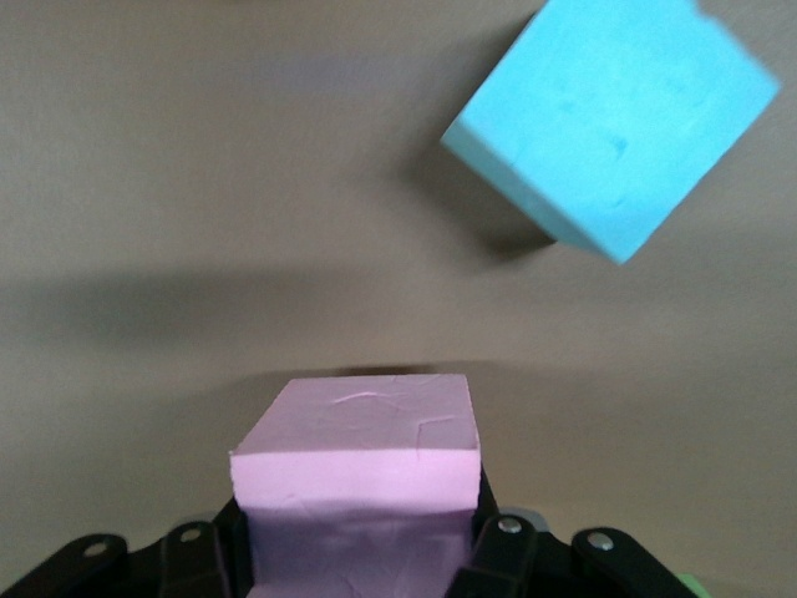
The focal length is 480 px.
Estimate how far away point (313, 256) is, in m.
0.20
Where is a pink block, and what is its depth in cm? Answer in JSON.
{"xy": [355, 474], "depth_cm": 11.5}
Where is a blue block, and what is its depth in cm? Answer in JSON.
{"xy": [615, 100], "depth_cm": 12.6}
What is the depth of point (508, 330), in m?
0.20
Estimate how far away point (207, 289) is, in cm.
20.0
